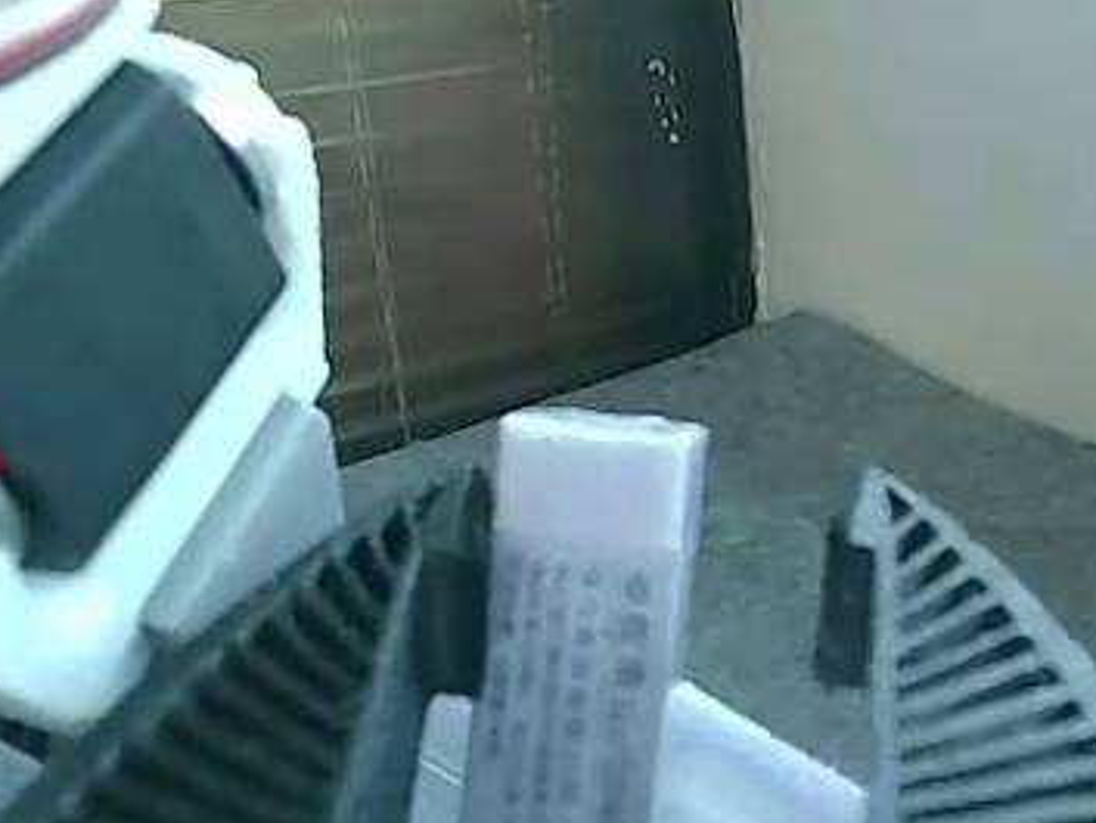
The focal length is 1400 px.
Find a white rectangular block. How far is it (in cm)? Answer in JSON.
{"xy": [566, 740], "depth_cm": 11.6}
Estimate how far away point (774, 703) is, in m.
0.401
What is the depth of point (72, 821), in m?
0.082
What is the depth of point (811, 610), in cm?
44.8
